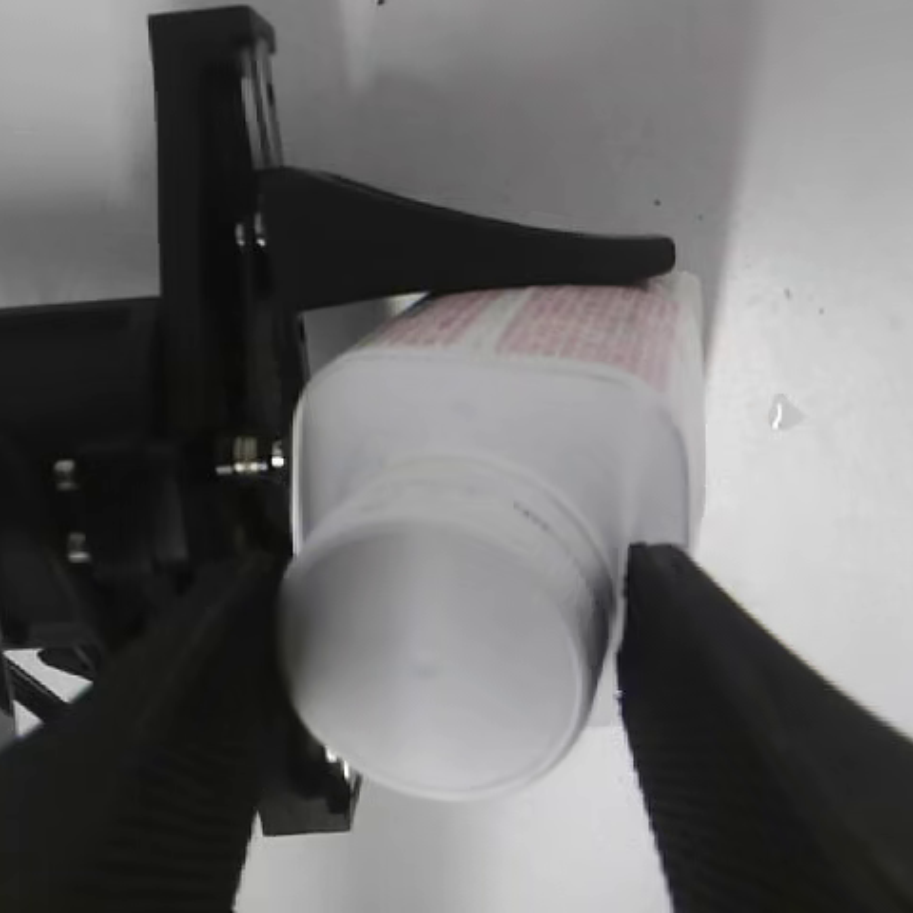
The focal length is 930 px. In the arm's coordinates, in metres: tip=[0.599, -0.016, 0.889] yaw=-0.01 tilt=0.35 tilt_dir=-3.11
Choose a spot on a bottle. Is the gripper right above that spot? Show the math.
Bottle: pixel (516, 407)
Going straight down, the gripper lands at: (454, 617)
Error right in the picture: about 0.005 m
Error up in the picture: about 0.026 m
Picture right, in the arm's axes = (cos(yaw), sin(yaw)) = (cos(-0.01), sin(-0.01)) = (1.000, -0.010)
Picture up, in the arm's axes = (-sin(yaw), cos(yaw)) = (0.010, 1.000)
Move = error right * picture right + error up * picture up = 0.005 * (1.000, -0.010) + 0.026 * (0.010, 1.000) = (0.005, 0.026) m
New position = tip + move = (0.599, -0.016) + (0.005, 0.026) = (0.604, 0.010) m
Length of the move = sqrt(0.005^2 + 0.026^2) = 0.026 m
Lined up (within 0.02 m)? 0.026 >= 0.02, so no
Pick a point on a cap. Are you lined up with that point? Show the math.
Cap: pixel (442, 657)
Going straight down, the gripper lands at: (454, 617)
Error right in the picture: about 0.005 m
Error up in the picture: about 0.008 m (as if seen from straight overhead; perspective puts the point's pixel below the landing spot)
Picture right, in the arm's axes = (cos(yaw), sin(yaw)) = (cos(-0.01), sin(-0.01)) = (1.000, -0.010)
Picture up, in the arm's axes = (-sin(yaw), cos(yaw)) = (0.010, 1.000)
Move = error right * picture right + error up * picture up = 0.005 * (1.000, -0.010) + 0.008 * (0.010, 1.000) = (0.005, 0.008) m
New position = tip + move = (0.599, -0.016) + (0.005, 0.008) = (0.604, -0.008) m
Length of the move = sqrt(0.005^2 + 0.008^2) = 0.009 m
Lined up (within 0.02 m)? 0.009 < 0.02, so yes
